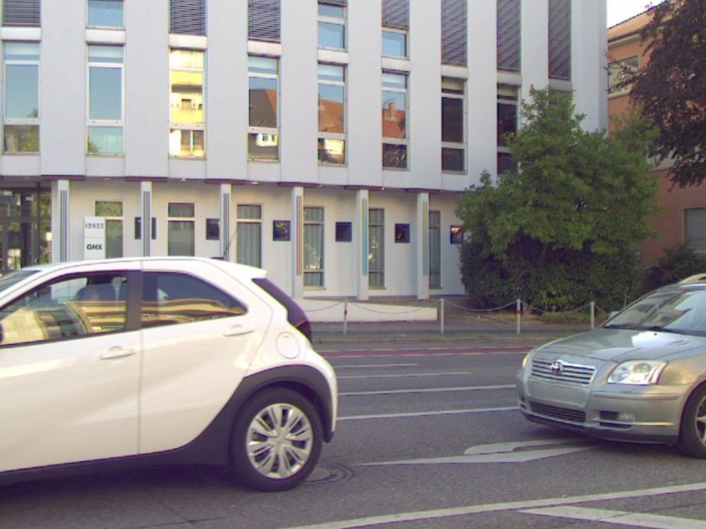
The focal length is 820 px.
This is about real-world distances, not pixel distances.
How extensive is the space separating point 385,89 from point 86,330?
26562mm

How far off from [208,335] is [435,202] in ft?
84.1

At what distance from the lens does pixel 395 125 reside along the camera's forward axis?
33742mm

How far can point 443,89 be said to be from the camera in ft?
95.0

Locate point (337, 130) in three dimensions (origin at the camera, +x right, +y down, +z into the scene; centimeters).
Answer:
(-54, -419, 2679)

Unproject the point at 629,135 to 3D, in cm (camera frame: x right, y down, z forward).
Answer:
(757, -345, 2370)

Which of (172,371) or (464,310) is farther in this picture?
(464,310)

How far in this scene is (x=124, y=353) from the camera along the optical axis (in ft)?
16.0

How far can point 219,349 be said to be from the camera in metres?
5.22

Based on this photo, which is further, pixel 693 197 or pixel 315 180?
pixel 693 197

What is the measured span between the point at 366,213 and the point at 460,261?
3.84m

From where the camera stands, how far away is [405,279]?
2976 cm

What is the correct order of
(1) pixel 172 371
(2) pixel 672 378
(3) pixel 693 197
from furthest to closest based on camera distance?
1. (3) pixel 693 197
2. (2) pixel 672 378
3. (1) pixel 172 371

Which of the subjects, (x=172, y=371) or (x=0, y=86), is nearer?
(x=172, y=371)

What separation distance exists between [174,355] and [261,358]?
0.58m

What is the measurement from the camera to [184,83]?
1124 inches

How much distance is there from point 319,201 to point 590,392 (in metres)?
21.3

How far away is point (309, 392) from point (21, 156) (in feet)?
65.9

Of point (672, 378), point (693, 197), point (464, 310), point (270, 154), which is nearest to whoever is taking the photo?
point (672, 378)

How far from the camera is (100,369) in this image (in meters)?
4.79

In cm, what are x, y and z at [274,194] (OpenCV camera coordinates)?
(-263, -223, 2707)

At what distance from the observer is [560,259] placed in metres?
26.5

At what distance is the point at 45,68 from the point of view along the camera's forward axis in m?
23.1
